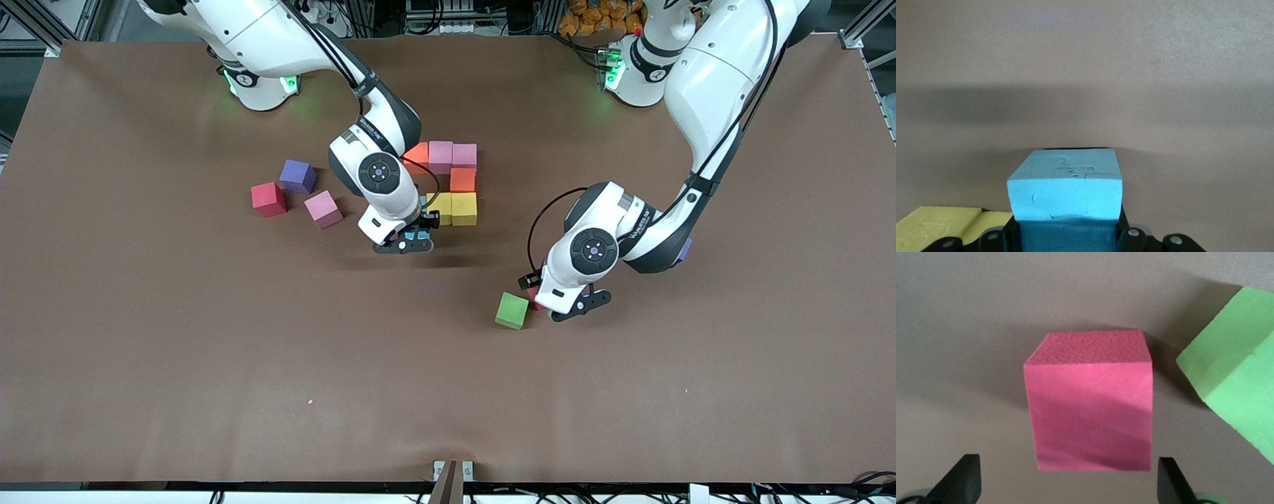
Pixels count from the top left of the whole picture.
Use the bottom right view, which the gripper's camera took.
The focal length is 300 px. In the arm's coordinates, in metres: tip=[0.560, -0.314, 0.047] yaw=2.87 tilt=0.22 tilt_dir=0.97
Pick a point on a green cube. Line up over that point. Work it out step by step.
Green cube: pixel (1261, 374)
Where the gripper would land: (1079, 423)
Error right in the picture: about 0.088 m
Error up in the picture: about 0.060 m
Picture right, in the arm's axes = (cos(yaw), sin(yaw)) = (cos(2.87), sin(2.87)) = (-0.963, 0.268)
Picture up, in the arm's axes = (-sin(yaw), cos(yaw)) = (-0.268, -0.963)
Move = error right * picture right + error up * picture up = 0.088 * (-0.963, 0.268) + 0.060 * (-0.268, -0.963) = (-0.101, -0.034) m
New position = tip + move = (0.560, -0.314) + (-0.101, -0.034) = (0.459, -0.348) m
Length of the move = sqrt((-0.101)^2 + (-0.034)^2) = 0.107 m
Already lined up (within 0.02 m)? 0.107 >= 0.02, so no
